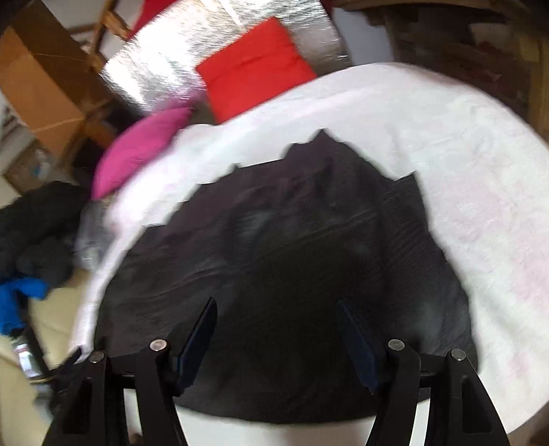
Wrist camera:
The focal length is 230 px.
The camera's distance to the spot at pixel (115, 139) comes out to 82.1 centimetres.
Out of the spot at pixel (363, 353) and the spot at pixel (86, 304), closest to the camera is the spot at pixel (363, 353).
Out of the spot at pixel (123, 97) and the spot at pixel (188, 360), the one further from the camera is the spot at pixel (123, 97).
